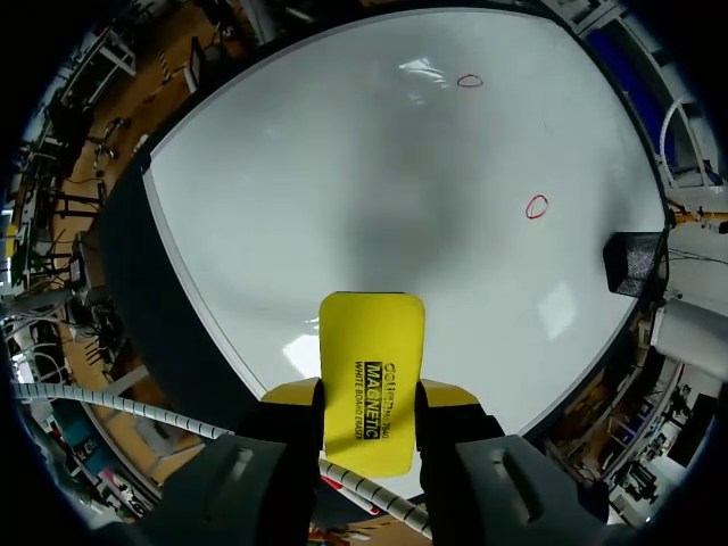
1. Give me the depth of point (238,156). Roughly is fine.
19 cm, roughly.
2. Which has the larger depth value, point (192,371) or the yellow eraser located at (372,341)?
Point (192,371) sits farther back.
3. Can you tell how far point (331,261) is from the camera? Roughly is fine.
20 cm.
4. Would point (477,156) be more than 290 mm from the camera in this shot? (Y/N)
N.
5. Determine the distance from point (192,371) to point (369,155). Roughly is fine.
It comes to 30 cm.
